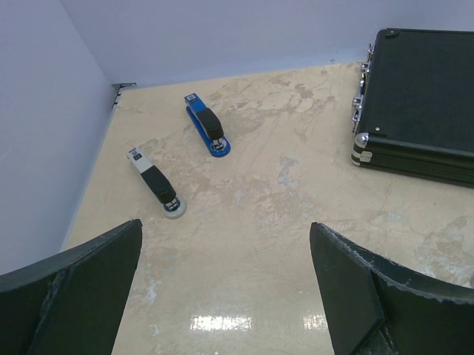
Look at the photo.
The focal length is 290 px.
### In the left-right direction, how far is the blue stapler at column 208, row 125 from the fingers? [millimeters] Return JSON. Use signs: + is right.
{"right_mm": -43}

### In this wrist-cam shot, is the black case at column 413, row 116 right of the fingers? Return JSON.
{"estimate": true}

### What's the along-axis gap between the gripper tips and the black case at column 413, row 116? [millimeters] Return JSON.
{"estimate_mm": 255}

### How much further along its pointing direction must the tool tip go to reach the level of the blue stapler at column 208, row 125? [millimeters] Return JSON.
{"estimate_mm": 293}

